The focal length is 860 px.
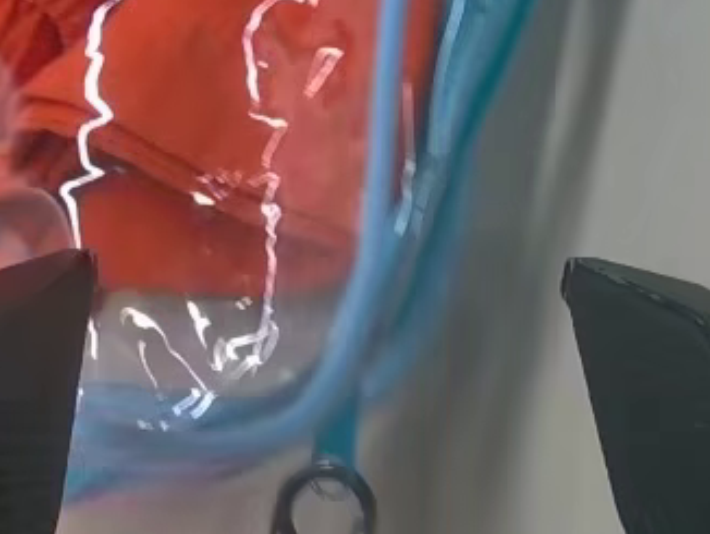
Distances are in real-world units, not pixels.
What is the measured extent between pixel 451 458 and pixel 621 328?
0.056 meters

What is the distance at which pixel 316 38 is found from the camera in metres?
0.133

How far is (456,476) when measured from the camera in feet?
0.462

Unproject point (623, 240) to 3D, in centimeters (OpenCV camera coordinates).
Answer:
(4.2, -0.4, 14.0)

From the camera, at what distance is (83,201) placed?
14.0 cm

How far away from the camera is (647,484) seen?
0.086 m

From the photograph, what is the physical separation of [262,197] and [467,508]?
2.33 inches

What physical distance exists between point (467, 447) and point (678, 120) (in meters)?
0.063

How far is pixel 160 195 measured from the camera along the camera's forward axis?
0.136m

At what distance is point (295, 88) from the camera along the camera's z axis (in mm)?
132

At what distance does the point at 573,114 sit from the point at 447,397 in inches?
2.03

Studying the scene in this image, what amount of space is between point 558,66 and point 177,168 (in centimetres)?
6.7

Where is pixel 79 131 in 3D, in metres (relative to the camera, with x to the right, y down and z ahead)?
(-0.046, -0.022, 0.138)

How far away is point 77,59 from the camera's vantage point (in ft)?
0.454

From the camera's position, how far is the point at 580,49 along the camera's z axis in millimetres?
148

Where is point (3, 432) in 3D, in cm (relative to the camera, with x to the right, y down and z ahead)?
(-2.9, 1.4, 6.9)

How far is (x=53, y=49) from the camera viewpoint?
0.145 m
